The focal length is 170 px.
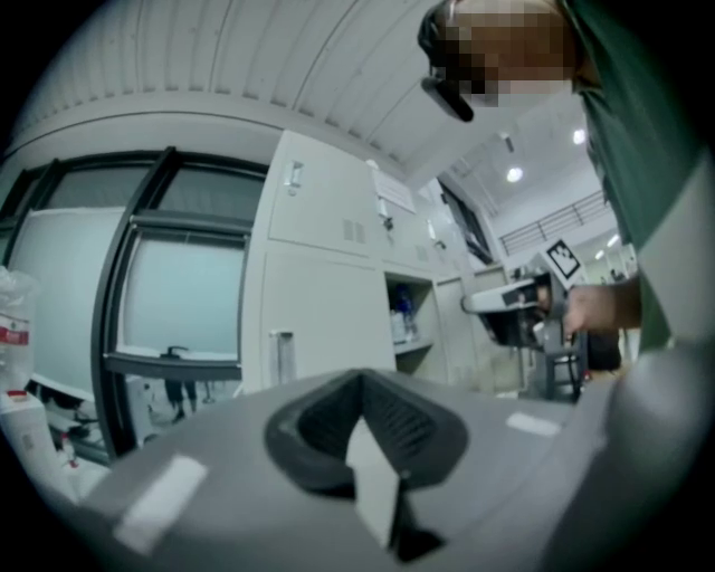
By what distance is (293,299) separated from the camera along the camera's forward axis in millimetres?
294

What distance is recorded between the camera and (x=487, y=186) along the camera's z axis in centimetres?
411.9

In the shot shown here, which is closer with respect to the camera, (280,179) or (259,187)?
(280,179)

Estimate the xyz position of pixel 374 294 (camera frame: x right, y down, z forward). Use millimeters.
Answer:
(38, 20, 405)

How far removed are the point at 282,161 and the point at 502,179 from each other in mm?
6548

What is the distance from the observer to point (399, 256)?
50.3cm

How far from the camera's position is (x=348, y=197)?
0.46 metres

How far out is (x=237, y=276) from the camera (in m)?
0.84

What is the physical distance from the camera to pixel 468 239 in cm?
316.6

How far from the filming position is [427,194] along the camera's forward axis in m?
2.01

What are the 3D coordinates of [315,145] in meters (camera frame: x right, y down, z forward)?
(-0.145, -0.468, 0.454)

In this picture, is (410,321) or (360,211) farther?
(410,321)

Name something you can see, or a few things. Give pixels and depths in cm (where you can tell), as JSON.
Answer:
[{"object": "small latch handle", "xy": [282, 355], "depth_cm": 25.4}, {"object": "large window", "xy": [179, 302]}]

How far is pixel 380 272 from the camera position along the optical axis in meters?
0.44

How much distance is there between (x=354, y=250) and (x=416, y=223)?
36.3 centimetres

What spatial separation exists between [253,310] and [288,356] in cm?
9.9

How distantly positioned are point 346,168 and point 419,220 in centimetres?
35.7

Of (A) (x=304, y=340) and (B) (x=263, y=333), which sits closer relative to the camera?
(B) (x=263, y=333)
